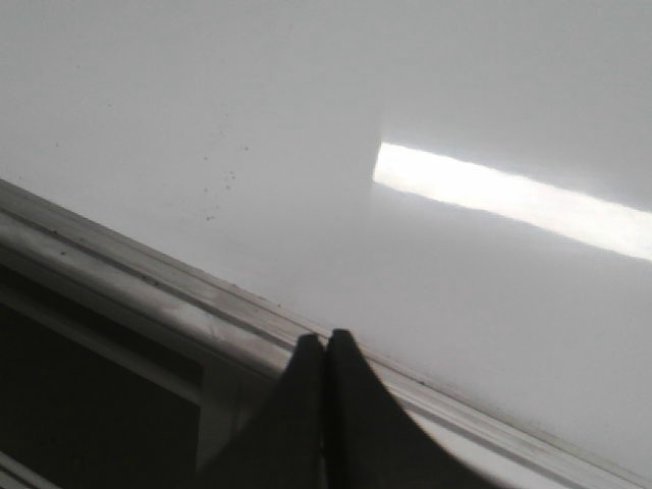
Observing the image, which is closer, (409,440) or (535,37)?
(409,440)

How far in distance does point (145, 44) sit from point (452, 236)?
14.3cm

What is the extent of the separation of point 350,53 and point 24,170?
13.1 centimetres

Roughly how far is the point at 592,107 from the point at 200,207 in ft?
0.474

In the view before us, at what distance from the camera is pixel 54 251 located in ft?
0.602

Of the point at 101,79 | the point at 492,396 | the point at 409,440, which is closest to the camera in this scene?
the point at 409,440

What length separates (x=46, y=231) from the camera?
18.3 cm

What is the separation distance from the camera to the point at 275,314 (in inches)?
6.61

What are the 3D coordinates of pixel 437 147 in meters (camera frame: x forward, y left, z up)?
(0.180, -0.039, 0.031)

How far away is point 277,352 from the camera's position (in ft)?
0.532

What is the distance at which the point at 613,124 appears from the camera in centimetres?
17.6

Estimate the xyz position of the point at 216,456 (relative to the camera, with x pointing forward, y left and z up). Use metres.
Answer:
(0.069, 0.016, -0.030)

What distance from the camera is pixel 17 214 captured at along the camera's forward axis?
7.19 inches

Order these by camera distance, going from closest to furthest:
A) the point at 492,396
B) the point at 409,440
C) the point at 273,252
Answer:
the point at 409,440, the point at 492,396, the point at 273,252

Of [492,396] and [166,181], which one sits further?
[166,181]

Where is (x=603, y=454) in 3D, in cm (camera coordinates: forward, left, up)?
(14.8, -8.1, -6.5)

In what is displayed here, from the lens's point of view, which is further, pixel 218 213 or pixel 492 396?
pixel 218 213

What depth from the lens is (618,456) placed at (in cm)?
14.7

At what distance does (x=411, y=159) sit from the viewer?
0.179 m

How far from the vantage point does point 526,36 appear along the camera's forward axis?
188 mm

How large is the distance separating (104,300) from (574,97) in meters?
0.183

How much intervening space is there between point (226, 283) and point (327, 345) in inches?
3.02

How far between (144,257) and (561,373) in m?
0.145
